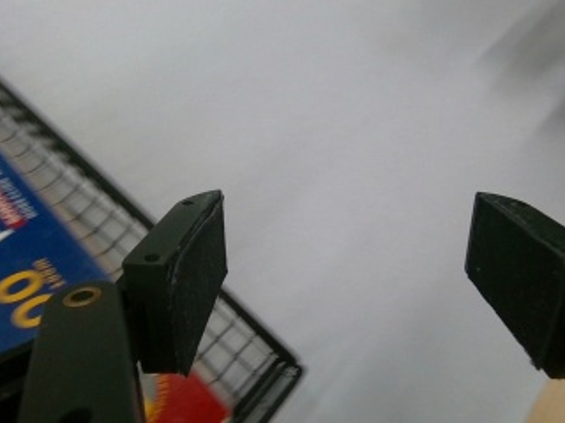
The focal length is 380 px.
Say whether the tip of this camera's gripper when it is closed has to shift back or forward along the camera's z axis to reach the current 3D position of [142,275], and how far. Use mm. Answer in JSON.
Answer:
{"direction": "back", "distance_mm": 40}

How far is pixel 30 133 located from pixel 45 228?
110mm

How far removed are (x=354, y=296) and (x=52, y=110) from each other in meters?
0.219

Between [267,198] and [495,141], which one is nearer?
[267,198]

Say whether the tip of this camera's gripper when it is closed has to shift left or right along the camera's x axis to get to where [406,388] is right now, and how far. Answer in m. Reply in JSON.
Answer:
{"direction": "right", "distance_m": 0.051}

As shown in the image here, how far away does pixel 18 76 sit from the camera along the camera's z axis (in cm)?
25.5

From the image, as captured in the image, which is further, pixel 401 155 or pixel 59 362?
pixel 401 155

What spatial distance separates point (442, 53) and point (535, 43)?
83 millimetres

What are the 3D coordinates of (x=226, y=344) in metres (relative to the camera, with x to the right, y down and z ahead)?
(-0.029, 0.072, 0.208)

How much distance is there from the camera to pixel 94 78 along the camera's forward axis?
0.257 metres

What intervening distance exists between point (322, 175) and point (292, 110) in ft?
0.166

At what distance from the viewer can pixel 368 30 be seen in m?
0.282

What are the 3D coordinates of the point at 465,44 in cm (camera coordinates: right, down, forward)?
(14.1, -12.8, 28.4)

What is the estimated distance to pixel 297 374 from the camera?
20.0 cm

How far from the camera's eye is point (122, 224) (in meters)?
0.227

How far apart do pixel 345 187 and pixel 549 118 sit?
167 millimetres

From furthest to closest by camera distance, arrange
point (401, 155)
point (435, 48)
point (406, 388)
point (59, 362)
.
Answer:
point (435, 48) → point (401, 155) → point (406, 388) → point (59, 362)

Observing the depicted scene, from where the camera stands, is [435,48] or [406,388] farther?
[435,48]

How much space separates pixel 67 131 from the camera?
244 mm

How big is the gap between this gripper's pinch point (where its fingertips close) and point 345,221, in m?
0.126

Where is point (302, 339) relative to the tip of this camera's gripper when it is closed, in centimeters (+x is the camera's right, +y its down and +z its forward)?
(-0.6, 6.9, 10.1)

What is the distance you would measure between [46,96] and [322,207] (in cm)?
18.7

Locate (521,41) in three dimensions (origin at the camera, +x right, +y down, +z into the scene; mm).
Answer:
(189, -135, 288)

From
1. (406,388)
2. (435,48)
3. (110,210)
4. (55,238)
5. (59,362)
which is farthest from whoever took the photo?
(435,48)

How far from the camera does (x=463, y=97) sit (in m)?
0.268

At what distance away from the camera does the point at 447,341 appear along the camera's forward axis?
21.4 centimetres

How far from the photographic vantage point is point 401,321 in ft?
0.711
